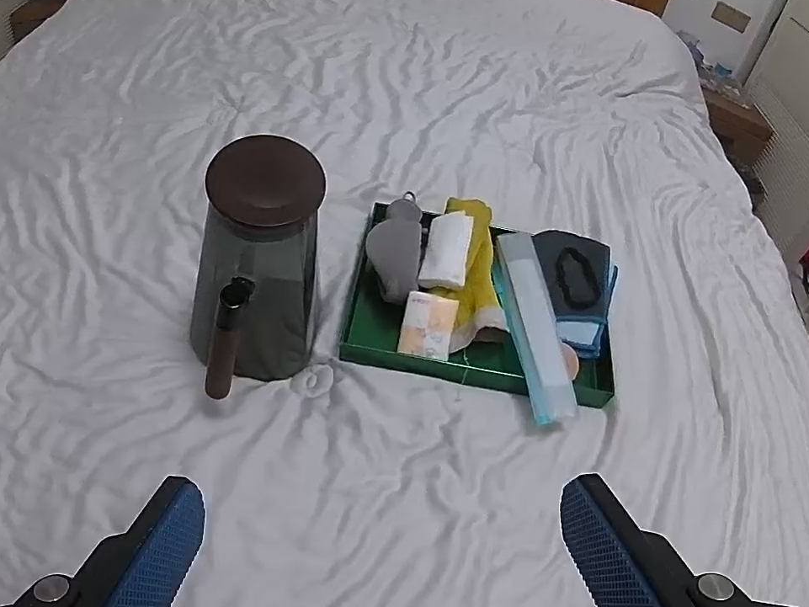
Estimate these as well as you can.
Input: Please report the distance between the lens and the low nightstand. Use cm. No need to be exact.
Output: 144
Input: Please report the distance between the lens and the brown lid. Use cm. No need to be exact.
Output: 37
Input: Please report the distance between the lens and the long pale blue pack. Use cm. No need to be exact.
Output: 55
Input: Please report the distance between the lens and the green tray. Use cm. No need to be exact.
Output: 55
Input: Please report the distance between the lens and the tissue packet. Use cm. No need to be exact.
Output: 55
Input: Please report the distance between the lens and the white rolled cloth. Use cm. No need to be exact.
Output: 59
